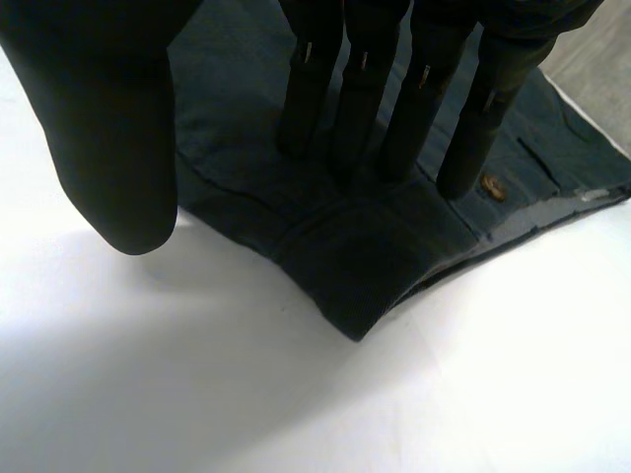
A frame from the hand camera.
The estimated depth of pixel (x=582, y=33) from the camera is 56 centimeters.
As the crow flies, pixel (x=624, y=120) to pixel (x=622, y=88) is 4 centimeters.
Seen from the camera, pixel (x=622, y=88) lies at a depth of 53 centimeters.
